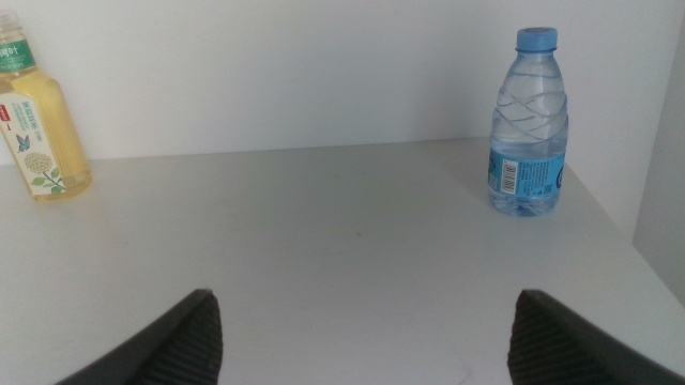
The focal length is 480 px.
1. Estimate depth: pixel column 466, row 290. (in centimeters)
37.0 cm
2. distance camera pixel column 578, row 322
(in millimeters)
97 mm
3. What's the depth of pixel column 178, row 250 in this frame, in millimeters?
454 mm
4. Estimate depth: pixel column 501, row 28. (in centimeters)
56.7 cm
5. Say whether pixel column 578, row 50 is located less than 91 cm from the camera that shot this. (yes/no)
yes
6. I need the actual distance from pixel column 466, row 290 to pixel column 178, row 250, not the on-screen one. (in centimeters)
26.2 cm
